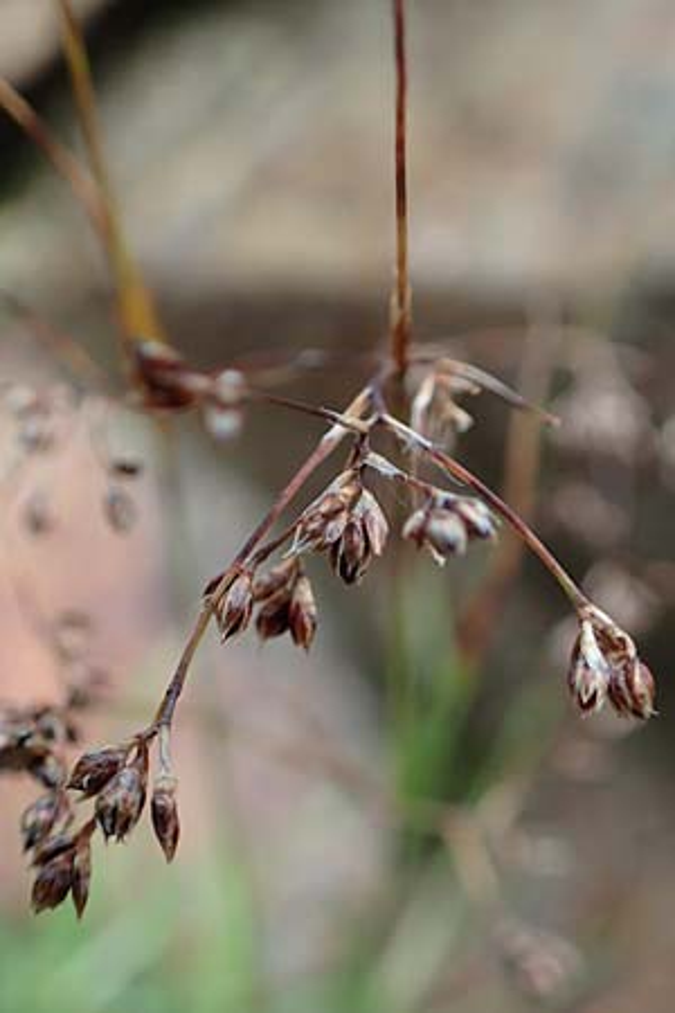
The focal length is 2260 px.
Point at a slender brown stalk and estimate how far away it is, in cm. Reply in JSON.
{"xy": [246, 554], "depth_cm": 10.5}
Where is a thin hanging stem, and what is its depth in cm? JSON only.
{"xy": [493, 505], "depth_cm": 11.1}
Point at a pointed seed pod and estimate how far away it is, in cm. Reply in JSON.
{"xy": [124, 798], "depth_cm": 10.4}
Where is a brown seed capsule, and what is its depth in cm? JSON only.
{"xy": [619, 665], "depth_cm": 10.8}
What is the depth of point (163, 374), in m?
0.142
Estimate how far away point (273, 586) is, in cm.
10.8
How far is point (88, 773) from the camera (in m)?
0.107
